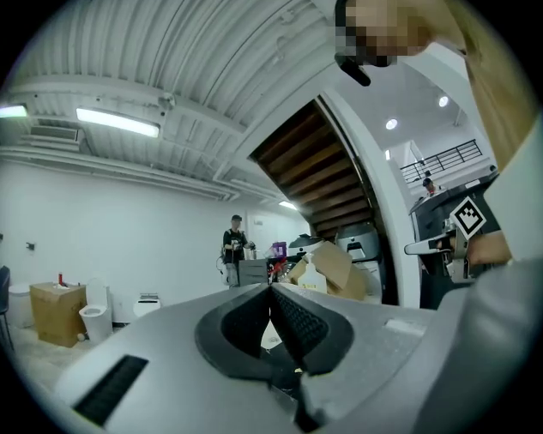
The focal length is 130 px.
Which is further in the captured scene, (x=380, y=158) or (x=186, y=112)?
(x=186, y=112)

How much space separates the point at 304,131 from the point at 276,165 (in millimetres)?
705

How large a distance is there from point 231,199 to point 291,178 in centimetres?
158.5

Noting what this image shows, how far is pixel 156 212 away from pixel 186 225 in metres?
0.623

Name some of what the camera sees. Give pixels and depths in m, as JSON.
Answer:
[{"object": "person", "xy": [234, 248], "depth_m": 1.908}]

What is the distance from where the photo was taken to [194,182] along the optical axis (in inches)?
85.92

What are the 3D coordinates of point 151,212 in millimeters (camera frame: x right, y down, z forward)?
(-2178, -86, 1851)

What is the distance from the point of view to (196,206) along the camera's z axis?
2.534 metres

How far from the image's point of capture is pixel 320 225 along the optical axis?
9.457ft

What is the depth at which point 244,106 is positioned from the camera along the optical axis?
4.491ft

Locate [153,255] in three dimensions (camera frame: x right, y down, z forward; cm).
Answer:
(-203.0, 65.7, 171.4)

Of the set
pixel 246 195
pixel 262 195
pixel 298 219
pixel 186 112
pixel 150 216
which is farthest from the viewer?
pixel 298 219

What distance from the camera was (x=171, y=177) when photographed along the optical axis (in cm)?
190.9

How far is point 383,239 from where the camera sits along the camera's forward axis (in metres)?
1.866

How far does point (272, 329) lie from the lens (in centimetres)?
48.8

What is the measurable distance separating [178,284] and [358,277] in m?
2.656

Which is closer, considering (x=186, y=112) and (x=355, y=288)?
(x=355, y=288)

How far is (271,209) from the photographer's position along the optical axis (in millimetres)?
4216
